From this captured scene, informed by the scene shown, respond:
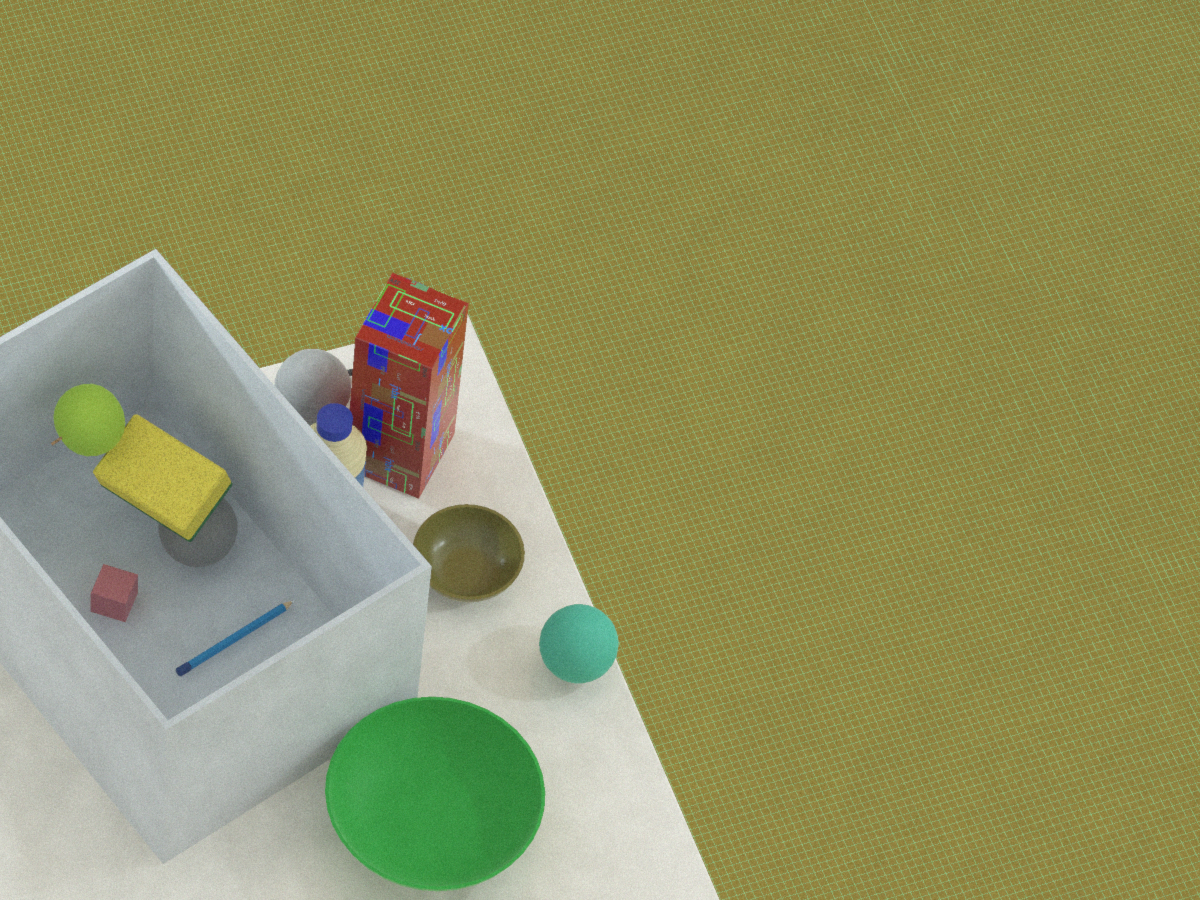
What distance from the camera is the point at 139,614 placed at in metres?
4.110

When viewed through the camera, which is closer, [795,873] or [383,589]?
[383,589]

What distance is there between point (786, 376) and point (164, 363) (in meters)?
1.380

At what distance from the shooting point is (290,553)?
4.136 meters

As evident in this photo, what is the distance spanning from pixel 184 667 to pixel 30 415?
9.87 inches

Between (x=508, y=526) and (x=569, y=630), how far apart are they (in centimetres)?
13.8

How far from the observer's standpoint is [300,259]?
214.13 inches

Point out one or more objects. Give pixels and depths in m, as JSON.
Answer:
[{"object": "bowl", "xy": [435, 793], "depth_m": 4.039}]

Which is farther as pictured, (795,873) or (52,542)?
(795,873)

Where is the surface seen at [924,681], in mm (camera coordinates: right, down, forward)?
(347, 247, 5206)

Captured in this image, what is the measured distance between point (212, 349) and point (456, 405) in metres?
0.254

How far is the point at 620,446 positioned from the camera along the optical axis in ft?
17.514

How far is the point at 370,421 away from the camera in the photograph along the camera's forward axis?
413.5cm

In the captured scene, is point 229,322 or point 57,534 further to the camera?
point 229,322

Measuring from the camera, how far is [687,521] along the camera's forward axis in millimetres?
5292

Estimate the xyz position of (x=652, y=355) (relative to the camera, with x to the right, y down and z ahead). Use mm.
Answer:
(58, -105, 5408)

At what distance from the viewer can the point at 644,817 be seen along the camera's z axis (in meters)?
4.048

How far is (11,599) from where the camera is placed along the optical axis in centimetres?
396.1
